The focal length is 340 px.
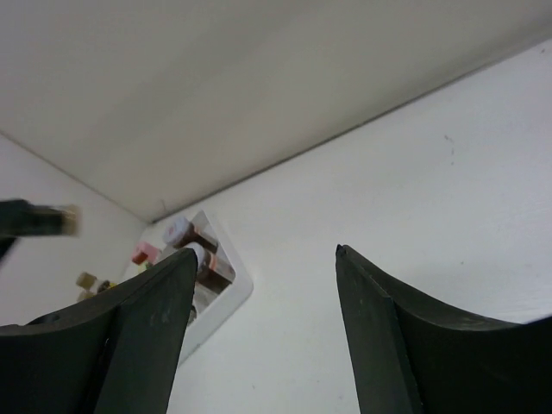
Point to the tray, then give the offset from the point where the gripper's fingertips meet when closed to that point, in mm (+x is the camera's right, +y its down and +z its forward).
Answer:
(237, 288), offset (-59, 107, 396)

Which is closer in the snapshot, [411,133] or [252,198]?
[411,133]

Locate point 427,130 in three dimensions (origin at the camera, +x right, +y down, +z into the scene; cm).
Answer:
(23.3, -12.3, 52.9)

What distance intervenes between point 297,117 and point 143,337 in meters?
0.624

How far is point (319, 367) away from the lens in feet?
1.359

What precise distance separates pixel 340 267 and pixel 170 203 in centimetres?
86.1

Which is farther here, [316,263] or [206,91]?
[206,91]

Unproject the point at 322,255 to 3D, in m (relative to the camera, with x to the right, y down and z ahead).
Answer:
(0.067, 0.070, 0.516)

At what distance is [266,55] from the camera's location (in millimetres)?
578

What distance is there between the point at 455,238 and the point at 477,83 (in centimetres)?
27.7

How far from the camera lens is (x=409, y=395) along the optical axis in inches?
2.72

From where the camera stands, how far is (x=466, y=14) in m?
0.495

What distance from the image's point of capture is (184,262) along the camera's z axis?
0.128 metres

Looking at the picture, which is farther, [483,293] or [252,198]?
[252,198]

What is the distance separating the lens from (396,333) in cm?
7.5

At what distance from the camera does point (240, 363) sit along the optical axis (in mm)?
493

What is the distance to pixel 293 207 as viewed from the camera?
24.71 inches

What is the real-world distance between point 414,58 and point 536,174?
0.278 meters
